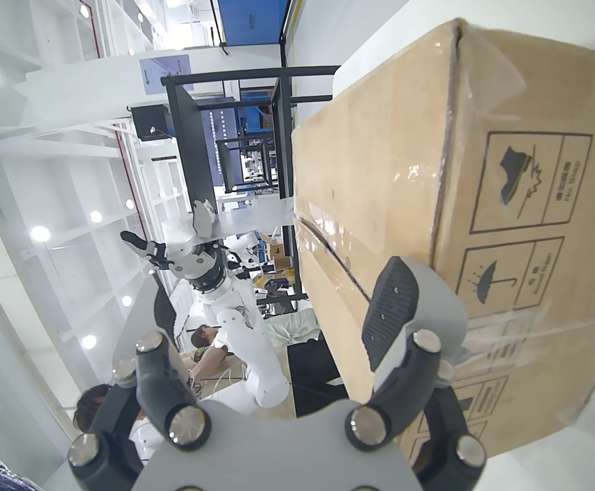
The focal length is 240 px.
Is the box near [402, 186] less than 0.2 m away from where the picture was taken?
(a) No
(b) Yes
(b)

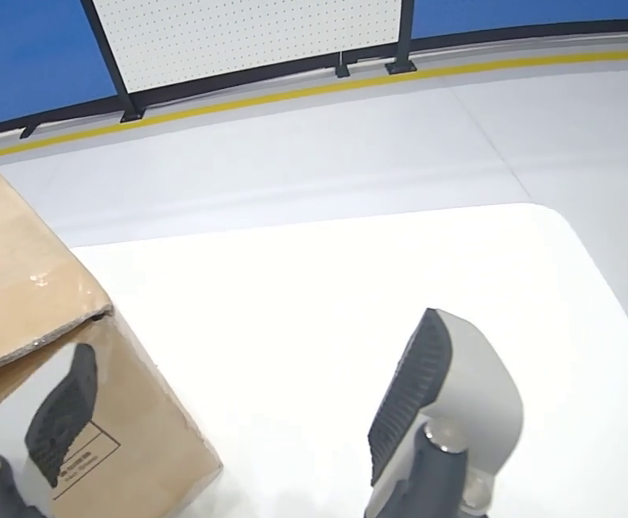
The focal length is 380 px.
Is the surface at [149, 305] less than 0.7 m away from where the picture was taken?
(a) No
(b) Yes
(b)

